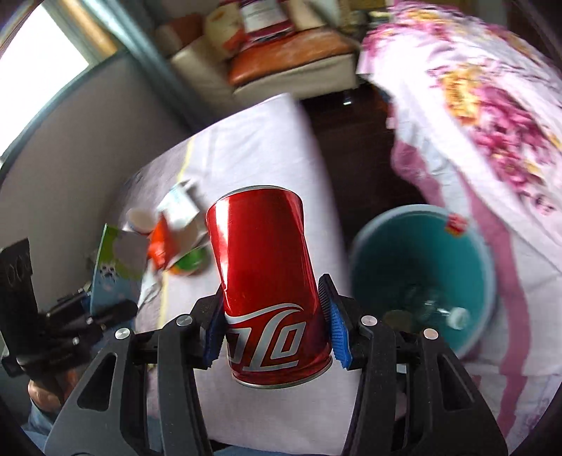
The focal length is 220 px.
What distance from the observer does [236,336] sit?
0.283 ft

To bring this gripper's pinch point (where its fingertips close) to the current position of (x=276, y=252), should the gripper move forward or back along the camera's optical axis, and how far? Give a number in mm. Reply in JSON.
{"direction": "back", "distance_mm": 34}

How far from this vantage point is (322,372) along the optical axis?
0.267 ft

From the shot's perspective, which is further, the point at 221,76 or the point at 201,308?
the point at 221,76

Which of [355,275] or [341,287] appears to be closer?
[341,287]

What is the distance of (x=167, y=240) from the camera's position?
0.271 meters

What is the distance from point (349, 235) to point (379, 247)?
1.736ft

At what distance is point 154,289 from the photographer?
0.302 m

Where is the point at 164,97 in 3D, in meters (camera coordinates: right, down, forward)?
(-0.579, -0.663, 0.852)

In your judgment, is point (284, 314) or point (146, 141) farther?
point (146, 141)

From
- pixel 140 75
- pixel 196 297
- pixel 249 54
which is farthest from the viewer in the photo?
pixel 249 54

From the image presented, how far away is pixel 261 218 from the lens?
9.9 centimetres

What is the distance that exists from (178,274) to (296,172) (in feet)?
0.721

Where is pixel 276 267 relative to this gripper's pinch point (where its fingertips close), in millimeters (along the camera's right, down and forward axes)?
(-2, -19, -37)

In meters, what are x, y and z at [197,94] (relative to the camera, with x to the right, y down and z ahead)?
(-0.409, -0.675, 0.902)

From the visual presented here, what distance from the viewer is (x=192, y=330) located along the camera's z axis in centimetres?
7.3

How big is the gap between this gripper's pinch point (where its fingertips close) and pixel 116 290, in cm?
15.7

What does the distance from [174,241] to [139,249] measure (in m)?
0.097

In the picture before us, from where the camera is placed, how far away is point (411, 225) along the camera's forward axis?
28.9 centimetres

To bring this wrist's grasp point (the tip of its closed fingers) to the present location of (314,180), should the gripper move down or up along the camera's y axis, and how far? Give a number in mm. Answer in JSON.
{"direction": "up", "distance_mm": 100}

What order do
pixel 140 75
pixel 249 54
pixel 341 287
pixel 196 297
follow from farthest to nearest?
1. pixel 249 54
2. pixel 140 75
3. pixel 196 297
4. pixel 341 287

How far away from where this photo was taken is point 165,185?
0.429 m

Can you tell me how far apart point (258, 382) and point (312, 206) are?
22.1 centimetres

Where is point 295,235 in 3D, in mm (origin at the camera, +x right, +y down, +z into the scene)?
(8, 4, 103)

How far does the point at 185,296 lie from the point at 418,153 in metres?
0.614

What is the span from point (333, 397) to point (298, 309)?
162mm

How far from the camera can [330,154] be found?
99.8cm
